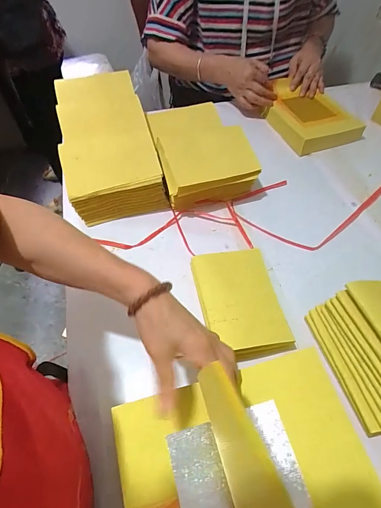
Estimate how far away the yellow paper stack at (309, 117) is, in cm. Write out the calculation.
Endpoints: (276, 80), (357, 140)
True size ≈ 25.0 cm
Size in pixels = √((357 - 276)² + (140 - 80)²) = 101 px
Focal length ≈ 310 px
Depth = focal length × true size / size in pixels = 310 × 25.0 / 101 = 76.7 cm
